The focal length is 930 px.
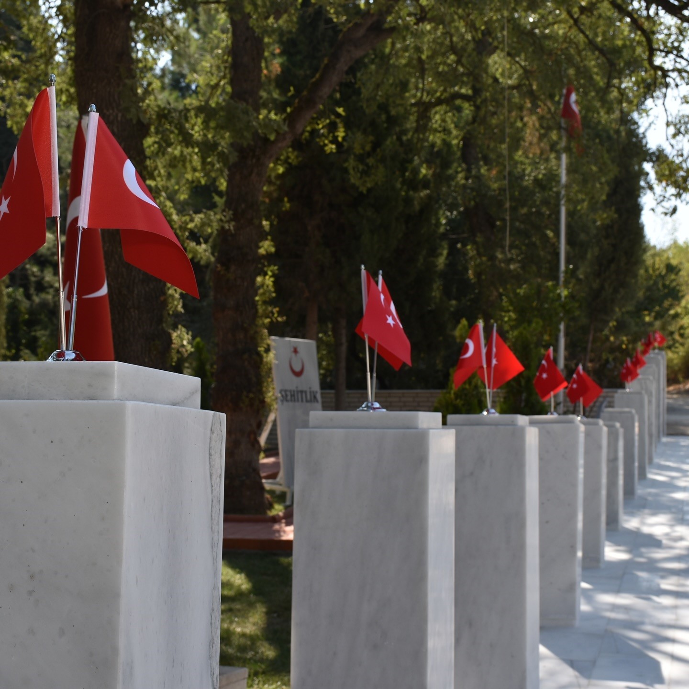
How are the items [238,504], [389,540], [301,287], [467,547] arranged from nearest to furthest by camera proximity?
[389,540] → [467,547] → [238,504] → [301,287]

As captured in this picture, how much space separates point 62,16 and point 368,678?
11790mm

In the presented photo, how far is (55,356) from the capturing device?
8.46 ft

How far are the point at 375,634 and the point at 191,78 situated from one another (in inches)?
583

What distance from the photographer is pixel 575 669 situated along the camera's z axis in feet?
19.0

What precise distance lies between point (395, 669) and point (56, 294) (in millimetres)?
21812

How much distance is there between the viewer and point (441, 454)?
3869mm

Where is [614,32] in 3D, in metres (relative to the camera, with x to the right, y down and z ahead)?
(4.43, -5.12, 15.33)

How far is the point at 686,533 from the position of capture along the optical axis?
10.8 metres

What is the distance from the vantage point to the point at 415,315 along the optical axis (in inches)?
847

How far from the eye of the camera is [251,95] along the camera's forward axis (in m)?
12.7

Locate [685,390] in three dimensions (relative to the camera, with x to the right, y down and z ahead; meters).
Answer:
(16.14, 2.19, 44.25)

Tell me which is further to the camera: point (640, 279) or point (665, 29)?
point (640, 279)

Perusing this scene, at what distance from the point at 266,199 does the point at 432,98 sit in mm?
4400

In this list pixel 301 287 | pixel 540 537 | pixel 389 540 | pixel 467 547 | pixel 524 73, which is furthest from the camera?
pixel 301 287

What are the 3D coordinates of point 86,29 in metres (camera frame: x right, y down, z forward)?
(-2.73, -3.34, 9.90)

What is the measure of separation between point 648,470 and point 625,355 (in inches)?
358

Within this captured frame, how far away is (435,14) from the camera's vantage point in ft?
40.0

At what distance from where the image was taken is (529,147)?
66.1 feet

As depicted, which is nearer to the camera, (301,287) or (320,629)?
(320,629)

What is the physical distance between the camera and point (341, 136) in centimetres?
1725

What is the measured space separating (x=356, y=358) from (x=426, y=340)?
2.42 meters

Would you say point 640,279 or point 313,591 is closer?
point 313,591
